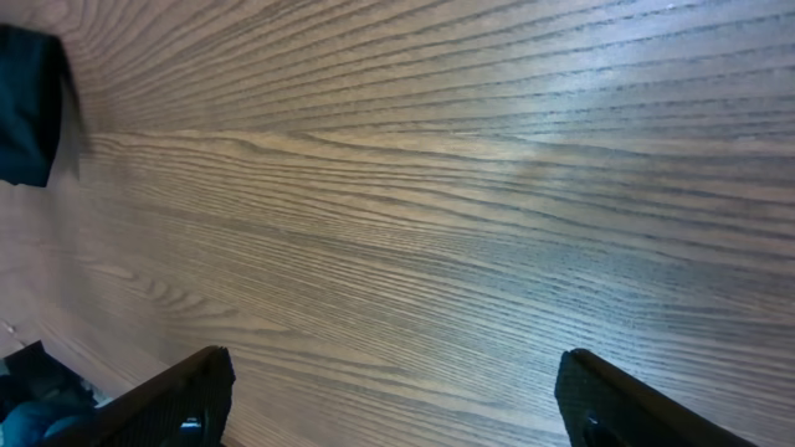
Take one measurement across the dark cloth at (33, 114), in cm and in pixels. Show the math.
True size ~ 17.0 cm
Opposite edges: (33, 32), (33, 185)
Size in pixels = 185 - 32 = 153 px
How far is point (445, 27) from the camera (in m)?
0.20
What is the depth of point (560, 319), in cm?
21.4
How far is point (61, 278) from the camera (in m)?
0.61
